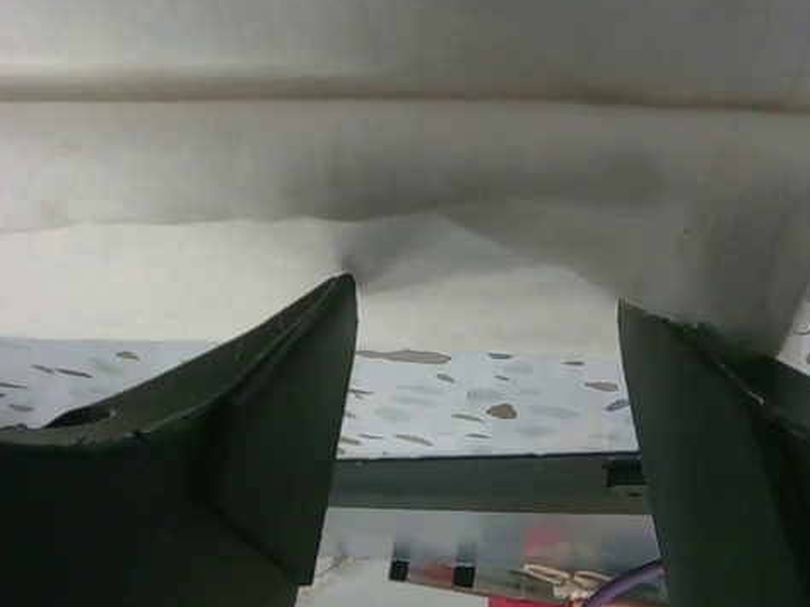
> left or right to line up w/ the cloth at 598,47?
The cloth at 598,47? right.
